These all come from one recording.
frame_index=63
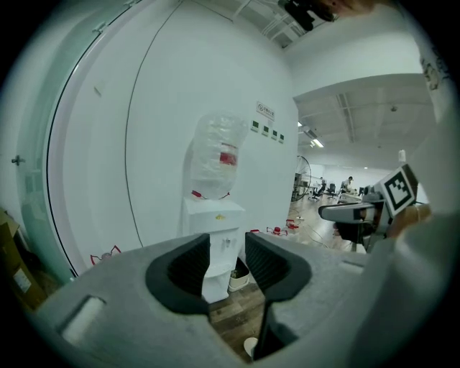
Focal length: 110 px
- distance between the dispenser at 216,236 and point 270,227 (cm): 90.0
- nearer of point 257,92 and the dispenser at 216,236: dispenser at 216,236
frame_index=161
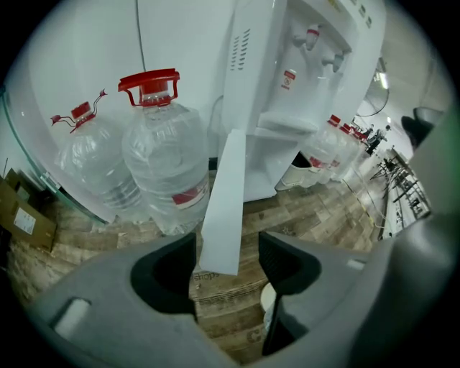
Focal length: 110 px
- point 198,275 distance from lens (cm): 34.6
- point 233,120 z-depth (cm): 30.3
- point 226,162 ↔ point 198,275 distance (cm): 45.4
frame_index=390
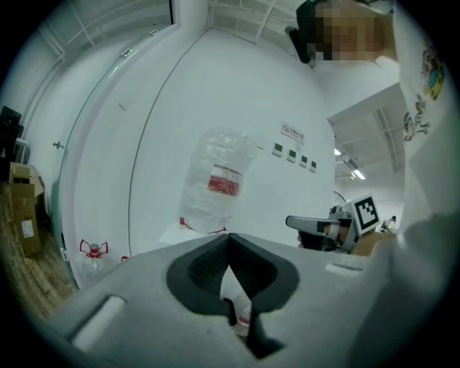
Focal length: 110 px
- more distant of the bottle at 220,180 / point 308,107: point 308,107
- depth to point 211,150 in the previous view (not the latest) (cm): 59.9
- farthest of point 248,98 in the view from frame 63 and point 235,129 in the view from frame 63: point 248,98 in the view from frame 63
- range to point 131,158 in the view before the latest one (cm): 18.5
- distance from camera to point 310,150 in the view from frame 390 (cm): 81.6
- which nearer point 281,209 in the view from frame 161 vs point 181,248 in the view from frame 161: point 181,248 in the view from frame 161
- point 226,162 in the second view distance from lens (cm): 18.5
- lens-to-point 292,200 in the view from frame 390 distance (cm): 75.4
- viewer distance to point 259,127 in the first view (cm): 90.9
